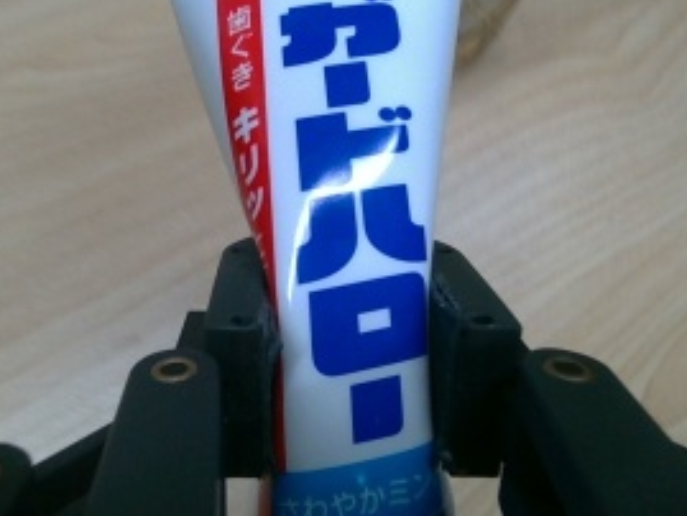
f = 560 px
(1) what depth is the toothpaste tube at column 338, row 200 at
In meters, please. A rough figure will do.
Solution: Estimated at 0.09 m.
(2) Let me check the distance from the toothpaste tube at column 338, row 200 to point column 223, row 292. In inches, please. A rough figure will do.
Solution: About 1 in apart.
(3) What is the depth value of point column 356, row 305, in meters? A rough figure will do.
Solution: Maybe 0.09 m.
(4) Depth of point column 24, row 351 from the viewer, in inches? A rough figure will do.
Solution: About 7 in.
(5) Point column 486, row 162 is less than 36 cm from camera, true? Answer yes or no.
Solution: yes
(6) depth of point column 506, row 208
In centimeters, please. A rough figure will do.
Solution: It's 22 cm away.
